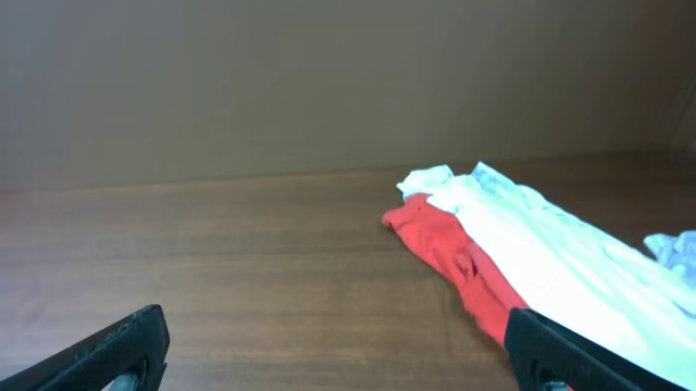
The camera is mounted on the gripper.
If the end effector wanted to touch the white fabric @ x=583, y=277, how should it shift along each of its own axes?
Right by 210 mm / down by 124 mm / forward by 181 mm.

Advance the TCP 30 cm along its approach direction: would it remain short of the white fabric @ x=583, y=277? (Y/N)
N.

